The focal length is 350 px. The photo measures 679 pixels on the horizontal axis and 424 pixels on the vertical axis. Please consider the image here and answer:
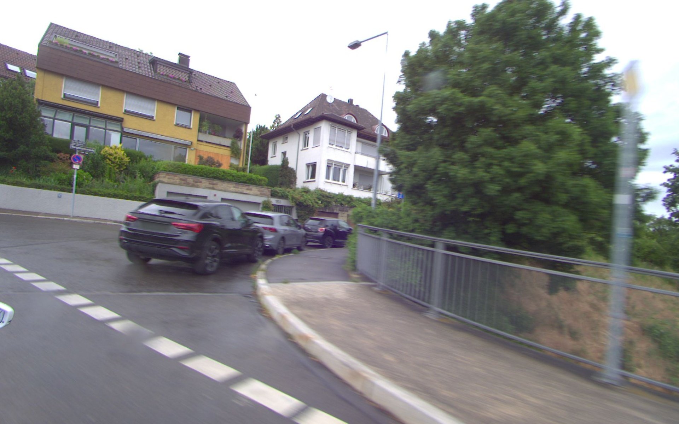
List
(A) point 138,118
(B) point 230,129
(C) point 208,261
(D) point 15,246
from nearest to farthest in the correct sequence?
(C) point 208,261, (D) point 15,246, (A) point 138,118, (B) point 230,129

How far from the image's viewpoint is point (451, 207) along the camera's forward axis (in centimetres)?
869

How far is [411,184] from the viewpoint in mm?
9432

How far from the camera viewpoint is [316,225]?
16698mm

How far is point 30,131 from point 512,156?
73.6 feet

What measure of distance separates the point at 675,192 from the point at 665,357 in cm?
1995

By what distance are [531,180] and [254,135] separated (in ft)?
148

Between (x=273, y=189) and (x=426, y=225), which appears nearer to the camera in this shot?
(x=426, y=225)

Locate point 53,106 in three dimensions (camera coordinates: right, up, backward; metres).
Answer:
(-17.89, 6.87, -21.70)

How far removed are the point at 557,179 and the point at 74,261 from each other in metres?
10.6

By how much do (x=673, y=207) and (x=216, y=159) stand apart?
3765 cm

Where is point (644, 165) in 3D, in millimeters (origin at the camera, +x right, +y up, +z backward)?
(9499, 1690, -10911)

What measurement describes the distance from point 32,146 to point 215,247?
1638cm

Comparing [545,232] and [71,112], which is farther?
[71,112]

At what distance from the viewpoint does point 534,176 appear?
7607 mm

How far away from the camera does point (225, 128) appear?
101 feet

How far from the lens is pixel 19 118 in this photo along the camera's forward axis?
652 inches

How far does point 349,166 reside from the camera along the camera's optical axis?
3529cm

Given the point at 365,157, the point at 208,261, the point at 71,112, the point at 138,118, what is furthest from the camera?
the point at 365,157

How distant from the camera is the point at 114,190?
19473 mm

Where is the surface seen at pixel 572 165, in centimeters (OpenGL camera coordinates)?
(595, 138, -896)

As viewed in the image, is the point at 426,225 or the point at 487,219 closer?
the point at 487,219

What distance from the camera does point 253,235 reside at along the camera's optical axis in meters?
9.52
